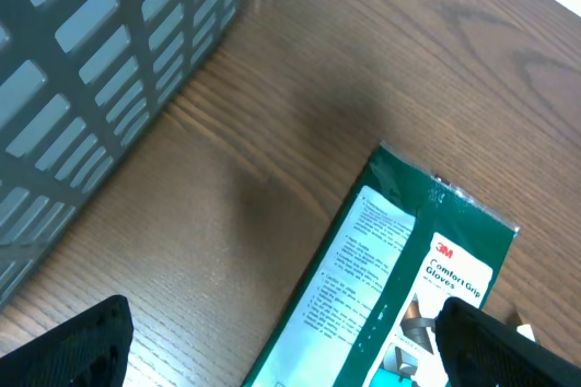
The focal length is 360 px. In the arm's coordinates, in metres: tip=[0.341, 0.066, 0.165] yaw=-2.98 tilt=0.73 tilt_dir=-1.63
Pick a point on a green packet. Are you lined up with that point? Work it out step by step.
Green packet: pixel (415, 246)
Going straight down, the gripper lands at: (234, 293)
Gap right in the picture ≈ 0.140 m
Gap up in the picture ≈ 0.036 m
Picture right, in the arm's axes = (cos(yaw), sin(yaw)) = (cos(-2.98), sin(-2.98)) = (-0.987, -0.161)
Picture up, in the arm's axes = (-sin(yaw), cos(yaw)) = (0.161, -0.987)
Move = gap right × picture right + gap up × picture up = 0.140 × (-0.987, -0.161) + 0.036 × (0.161, -0.987) = (-0.132, -0.058) m
New position = tip + move = (0.341, 0.066) + (-0.132, -0.058) = (0.209, 0.008) m
Length of the move = √((-0.132)² + (-0.058)²) = 0.144 m
Lined up (within 0.02 m)? 0.144 ≥ 0.02, so no
